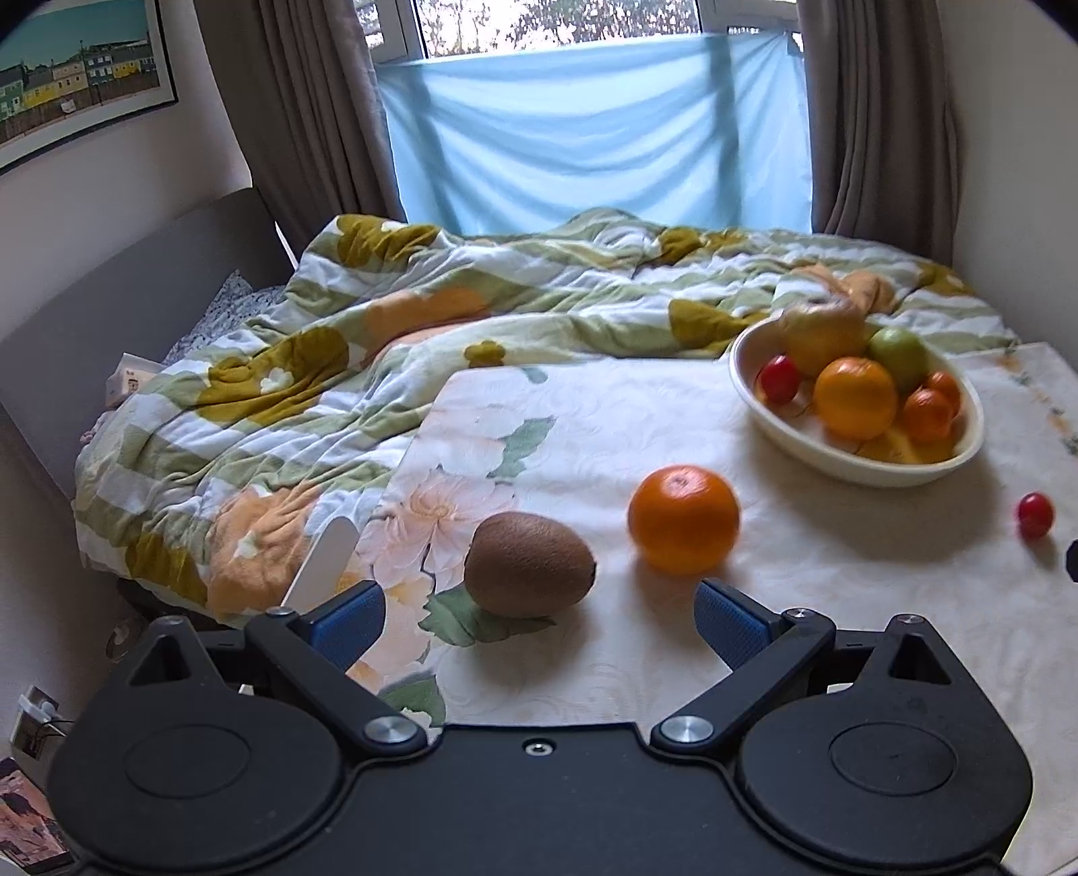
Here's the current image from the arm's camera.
Prompt: From where this photo was taken, how far away is the orange at column 682, row 512?
Response: Somewhere near 0.223 m.

Prompt: Let me know whether the orange at column 682, row 512 exceeds 0.03 m in width.
Response: yes

Prompt: Width of the brown kiwi at column 525, row 564 please.
Response: Somewhere near 0.059 m.

Prompt: I want to know how far the brown kiwi at column 525, row 564 is from the camera.
Response: 0.222 m or so.

Prompt: Estimate the real-world distance between the orange at column 682, row 512 and the brown kiwi at column 525, row 564.
Response: Roughly 0.075 m.

